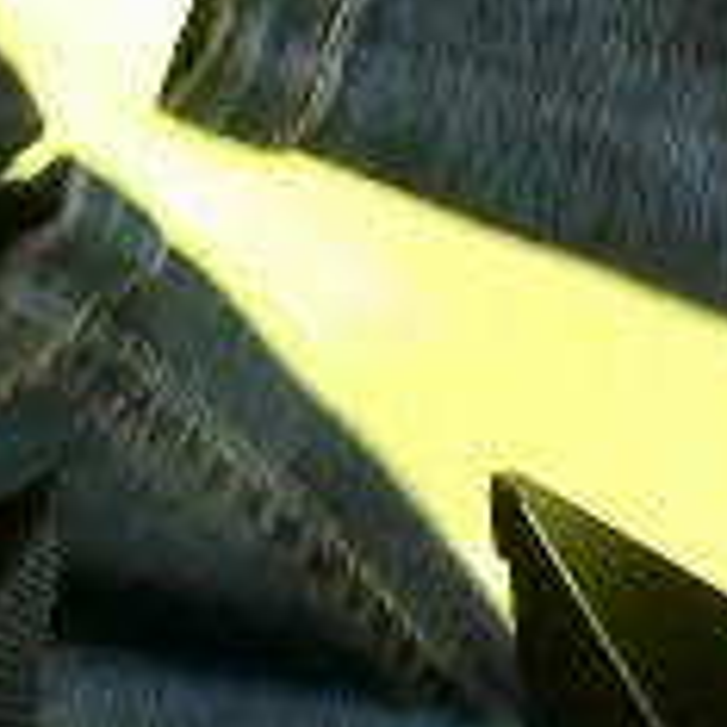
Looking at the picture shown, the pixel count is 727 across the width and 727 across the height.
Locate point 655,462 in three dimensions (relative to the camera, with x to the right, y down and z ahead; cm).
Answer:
(5.6, 1.9, 29.6)

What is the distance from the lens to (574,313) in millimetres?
276

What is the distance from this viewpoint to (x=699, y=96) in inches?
10.07

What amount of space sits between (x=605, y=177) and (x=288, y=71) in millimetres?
59

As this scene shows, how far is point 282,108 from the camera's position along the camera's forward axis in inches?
9.56

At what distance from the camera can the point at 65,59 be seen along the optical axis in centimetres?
23.3

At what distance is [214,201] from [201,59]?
25 millimetres

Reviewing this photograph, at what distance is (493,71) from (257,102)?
4.0 cm

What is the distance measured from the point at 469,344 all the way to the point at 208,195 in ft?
0.188

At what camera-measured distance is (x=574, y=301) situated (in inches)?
10.82

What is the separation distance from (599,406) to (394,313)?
0.153 ft

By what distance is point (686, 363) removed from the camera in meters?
0.287

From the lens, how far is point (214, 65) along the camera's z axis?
23.8 cm

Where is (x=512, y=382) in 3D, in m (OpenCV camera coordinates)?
(0.027, 0.003, 0.279)

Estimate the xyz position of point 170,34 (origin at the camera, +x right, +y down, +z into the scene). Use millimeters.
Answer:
(-31, -53, 235)

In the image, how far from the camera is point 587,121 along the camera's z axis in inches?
10.01

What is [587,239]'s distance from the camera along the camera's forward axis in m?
0.266
